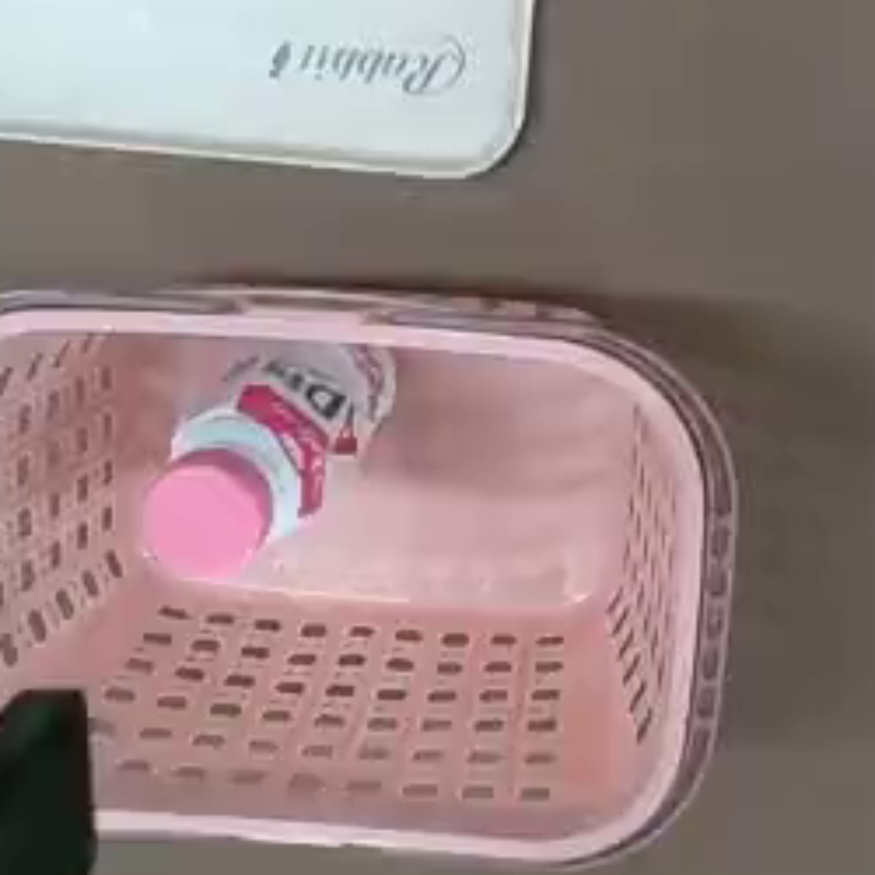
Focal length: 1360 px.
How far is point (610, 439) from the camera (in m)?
0.628
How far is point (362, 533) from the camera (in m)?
0.645
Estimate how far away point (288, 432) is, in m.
0.476
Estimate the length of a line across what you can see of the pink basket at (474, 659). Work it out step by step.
Actual span ≈ 20.3 cm
Edge pixels: (276, 837), (317, 296)
Apparent span = √((317 − 276)² + (837 − 296)²) = 543 px
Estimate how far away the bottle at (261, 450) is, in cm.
48.2
